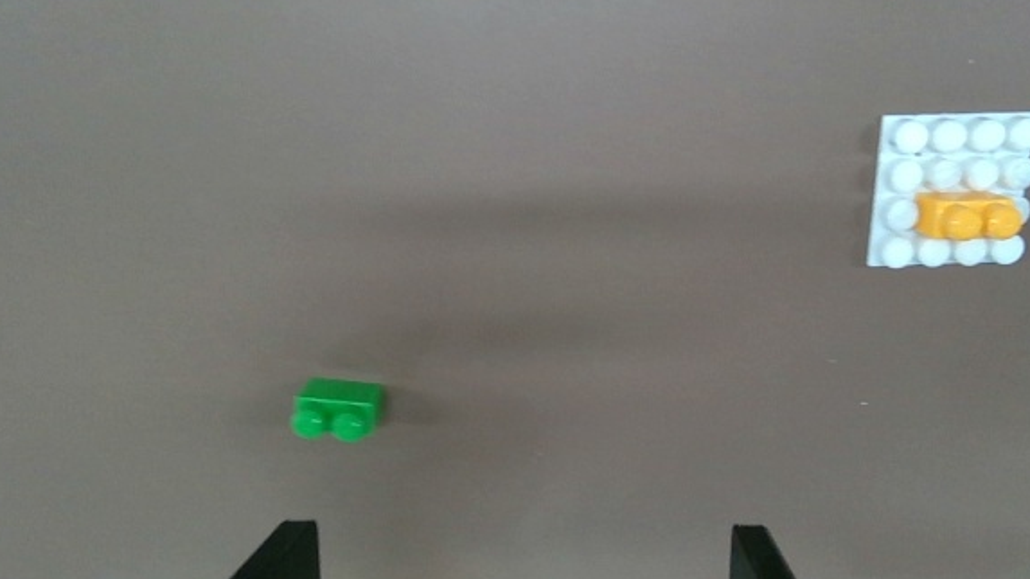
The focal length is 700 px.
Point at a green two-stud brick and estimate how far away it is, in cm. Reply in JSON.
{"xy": [337, 407], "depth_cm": 56.9}
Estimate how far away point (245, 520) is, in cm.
64.8
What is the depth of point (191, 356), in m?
0.59
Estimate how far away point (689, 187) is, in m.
0.57
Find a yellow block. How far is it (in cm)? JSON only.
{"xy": [948, 214], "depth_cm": 55.3}
